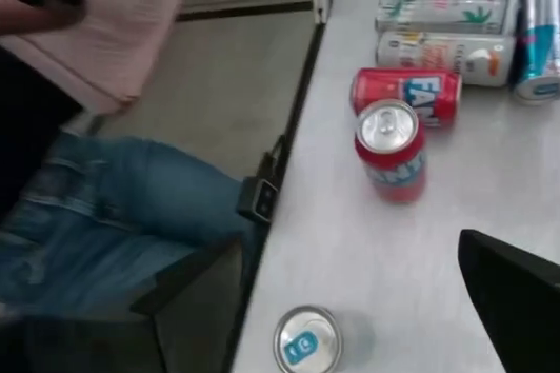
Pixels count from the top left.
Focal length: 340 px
In terms of the image's left and right, which way does the blue-and-silver can at [541, 83] go to reach the silver can at [307, 335]?
=> Left.
Tell me whether the red can at [424, 87] needs to go down or up in the image to reach the silver can at [307, 335].
=> Down.
The blue-and-silver can at [541, 83] is the target. Which way does the red can at [424, 87] have to move in the image to reach it, right or left?
=> Right.
